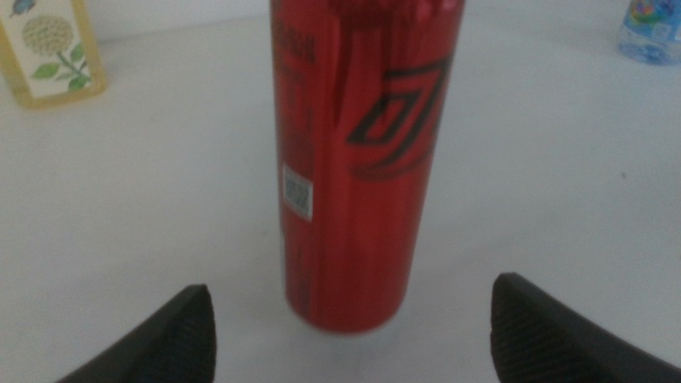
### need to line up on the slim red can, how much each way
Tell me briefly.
About 0.2 centimetres right and 6.1 centimetres up.

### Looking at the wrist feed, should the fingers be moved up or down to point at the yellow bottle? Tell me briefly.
In the picture, up.

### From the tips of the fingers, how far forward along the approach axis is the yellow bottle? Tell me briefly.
Around 23.2 centimetres forward.

